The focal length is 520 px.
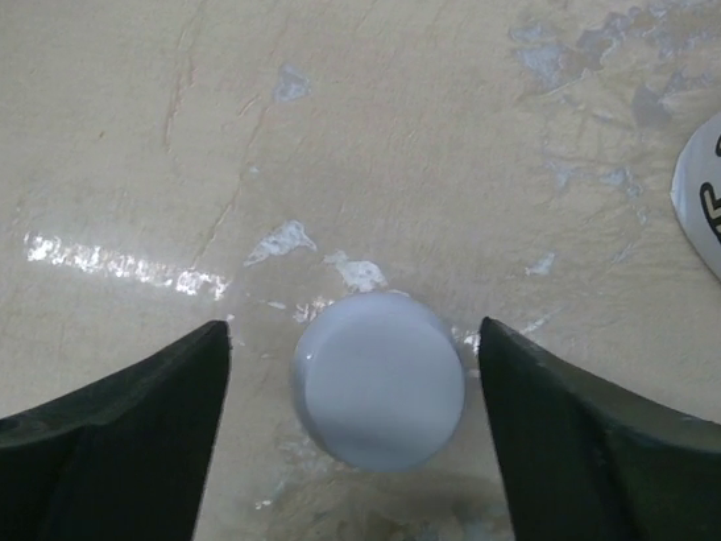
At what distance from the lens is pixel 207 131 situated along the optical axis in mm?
230

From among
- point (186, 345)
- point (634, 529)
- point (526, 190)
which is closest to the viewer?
point (634, 529)

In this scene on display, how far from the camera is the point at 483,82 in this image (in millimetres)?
226

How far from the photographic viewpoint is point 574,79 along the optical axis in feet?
0.732

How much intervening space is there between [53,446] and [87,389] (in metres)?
0.031

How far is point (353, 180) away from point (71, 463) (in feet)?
0.564

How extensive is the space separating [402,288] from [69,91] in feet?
0.586

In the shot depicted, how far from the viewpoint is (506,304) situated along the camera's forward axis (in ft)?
0.698

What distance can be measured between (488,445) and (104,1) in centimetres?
26.4

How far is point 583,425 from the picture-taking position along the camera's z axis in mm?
80

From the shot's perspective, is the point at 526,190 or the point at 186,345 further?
the point at 526,190

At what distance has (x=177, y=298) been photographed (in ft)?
0.726

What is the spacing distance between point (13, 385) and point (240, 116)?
0.153 m

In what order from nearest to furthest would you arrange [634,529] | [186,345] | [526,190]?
[634,529], [186,345], [526,190]

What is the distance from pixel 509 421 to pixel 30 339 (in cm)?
20.7

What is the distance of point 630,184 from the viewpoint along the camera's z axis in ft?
0.708

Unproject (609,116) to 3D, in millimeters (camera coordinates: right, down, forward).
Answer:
(106, -65, 220)

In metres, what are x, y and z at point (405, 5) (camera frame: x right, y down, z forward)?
(0.020, -0.119, 0.232)

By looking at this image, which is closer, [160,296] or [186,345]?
[186,345]

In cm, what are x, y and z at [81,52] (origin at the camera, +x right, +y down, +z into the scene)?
(-13.1, -10.2, 23.9)

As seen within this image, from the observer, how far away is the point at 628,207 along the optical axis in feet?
0.704

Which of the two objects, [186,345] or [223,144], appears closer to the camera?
[186,345]

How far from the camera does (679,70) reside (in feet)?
0.725
